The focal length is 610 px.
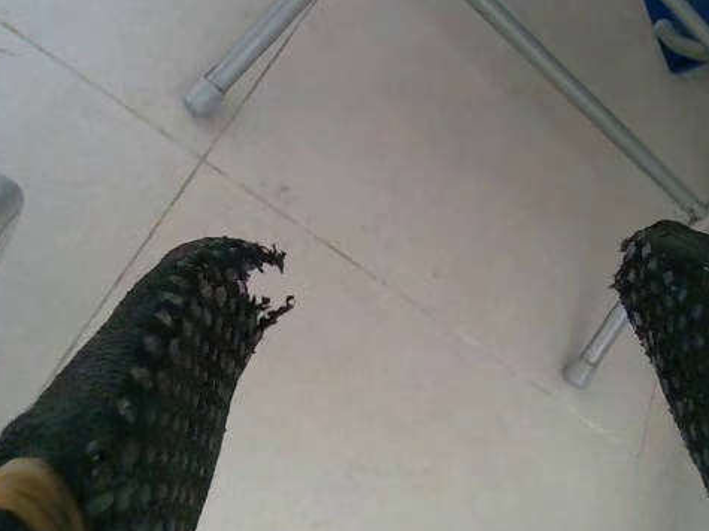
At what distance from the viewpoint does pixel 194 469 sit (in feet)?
0.253

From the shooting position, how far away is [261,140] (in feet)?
2.096

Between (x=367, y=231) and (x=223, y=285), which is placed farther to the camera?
(x=367, y=231)

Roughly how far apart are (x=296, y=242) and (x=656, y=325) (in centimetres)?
55.5

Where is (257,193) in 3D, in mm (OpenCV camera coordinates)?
(-98, -74, 625)

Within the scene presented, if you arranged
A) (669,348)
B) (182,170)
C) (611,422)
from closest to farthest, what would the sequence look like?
(669,348) < (182,170) < (611,422)

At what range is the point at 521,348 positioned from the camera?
0.740 metres

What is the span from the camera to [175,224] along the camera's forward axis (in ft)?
1.905

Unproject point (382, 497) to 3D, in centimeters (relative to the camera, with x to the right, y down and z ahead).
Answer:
(3.0, 23.0, 60.4)

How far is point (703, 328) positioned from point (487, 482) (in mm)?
655

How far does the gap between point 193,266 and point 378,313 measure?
1.878ft

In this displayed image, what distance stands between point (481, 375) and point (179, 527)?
0.654 m

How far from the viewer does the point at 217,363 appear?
0.084m

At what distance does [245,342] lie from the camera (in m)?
0.094

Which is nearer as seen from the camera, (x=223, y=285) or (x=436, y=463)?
(x=223, y=285)

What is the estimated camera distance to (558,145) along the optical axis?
0.827 meters

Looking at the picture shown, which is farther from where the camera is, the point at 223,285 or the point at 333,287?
the point at 333,287

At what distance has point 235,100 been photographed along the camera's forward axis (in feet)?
2.077

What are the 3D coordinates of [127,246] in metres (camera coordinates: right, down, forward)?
(-0.202, -0.017, 0.554)

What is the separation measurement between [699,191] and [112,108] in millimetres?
906

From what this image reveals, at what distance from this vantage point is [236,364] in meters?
0.092

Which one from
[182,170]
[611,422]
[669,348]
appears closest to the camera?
[669,348]

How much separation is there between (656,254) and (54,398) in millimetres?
79
